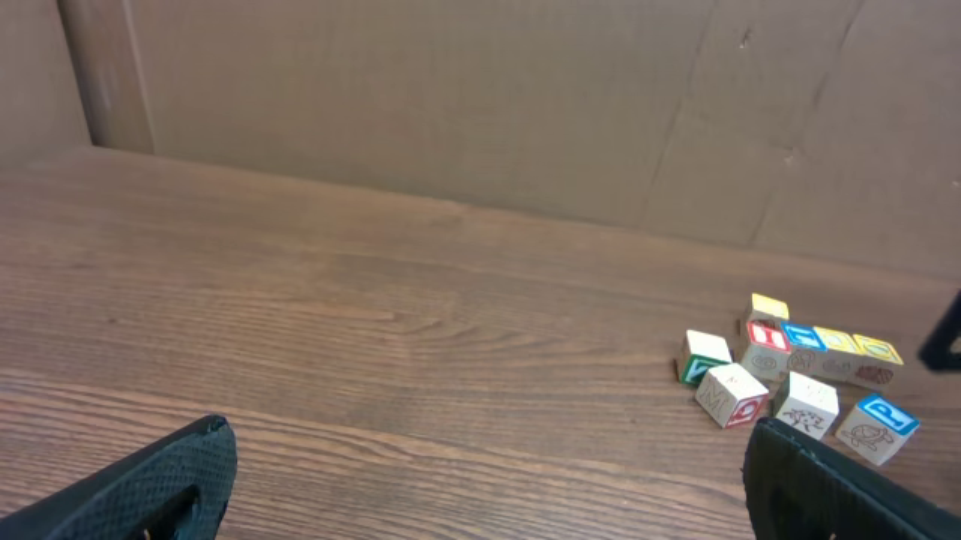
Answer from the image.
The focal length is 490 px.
[request] Which one is less far from the gripper tips: the pale block near (x=805, y=399) or the yellow block near (x=879, y=350)?
[reply] Should be the pale block.
